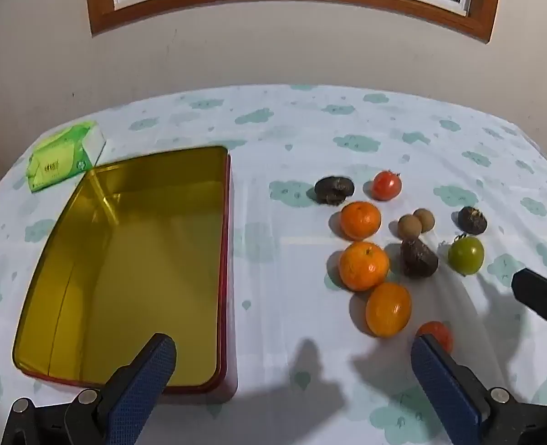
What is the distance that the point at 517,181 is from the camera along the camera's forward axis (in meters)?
0.35

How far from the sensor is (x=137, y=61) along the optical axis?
887mm

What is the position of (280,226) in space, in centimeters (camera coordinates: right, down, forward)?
(0.7, 0.4, 27.0)

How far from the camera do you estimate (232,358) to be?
6.37 inches

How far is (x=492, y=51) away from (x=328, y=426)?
1.33m

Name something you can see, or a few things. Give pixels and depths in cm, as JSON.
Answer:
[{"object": "toffee tin", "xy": [122, 273], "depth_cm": 23.4}, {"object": "green tissue pack", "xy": [65, 156], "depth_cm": 33.1}, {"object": "worktop", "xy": [295, 401], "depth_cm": 15.8}]

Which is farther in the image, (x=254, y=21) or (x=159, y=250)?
(x=254, y=21)

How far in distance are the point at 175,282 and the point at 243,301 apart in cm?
6.3

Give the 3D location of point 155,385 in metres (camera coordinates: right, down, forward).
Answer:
(-0.043, 0.056, 0.081)

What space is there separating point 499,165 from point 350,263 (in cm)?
41.1

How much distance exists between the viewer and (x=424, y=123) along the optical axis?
456 mm

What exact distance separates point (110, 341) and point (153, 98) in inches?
21.33

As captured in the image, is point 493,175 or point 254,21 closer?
point 493,175

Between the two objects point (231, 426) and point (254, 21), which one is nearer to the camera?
point (231, 426)

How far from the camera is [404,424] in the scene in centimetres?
13.9

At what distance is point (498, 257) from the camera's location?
236mm

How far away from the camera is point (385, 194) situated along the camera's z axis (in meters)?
0.28

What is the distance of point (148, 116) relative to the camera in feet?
1.58
